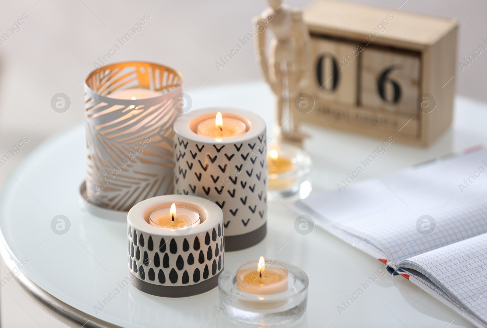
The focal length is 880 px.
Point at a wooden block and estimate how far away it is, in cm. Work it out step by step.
Position in the image: (334, 70)
Endpoints: (327, 39), (341, 102)
Apparent span = √((341 - 327)² + (102 - 39)²) = 65 px
Actual span ≈ 6.4 cm
Distance from the camera = focal length · actual span / apparent span = 880 · 6.4 / 65 = 86.6 cm
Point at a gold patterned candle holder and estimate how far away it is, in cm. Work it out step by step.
Position in the image: (130, 133)
Endpoints: (121, 209), (137, 61)
Apparent span = √((137 - 121)² + (209 - 61)²) = 149 px
Actual span ≈ 11.8 cm
Distance from the camera = focal length · actual span / apparent span = 880 · 11.8 / 149 = 69.7 cm
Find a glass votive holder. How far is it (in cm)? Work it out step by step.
Position in the image: (288, 172)
Endpoints: (285, 144), (289, 199)
Apparent span = √((289 - 285)² + (199 - 144)²) = 55 px
Actual span ≈ 4.9 cm
Distance from the camera = focal length · actual span / apparent span = 880 · 4.9 / 55 = 78.4 cm
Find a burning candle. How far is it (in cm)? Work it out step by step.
Position in the image: (134, 94)
Endpoints: (106, 95), (160, 93)
Apparent span = √((160 - 106)² + (95 - 93)²) = 54 px
Actual span ≈ 4.5 cm
Distance from the camera = focal length · actual span / apparent span = 880 · 4.5 / 54 = 73.3 cm
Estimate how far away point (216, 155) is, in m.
0.654
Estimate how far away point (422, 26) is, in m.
0.841
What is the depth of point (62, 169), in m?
0.796
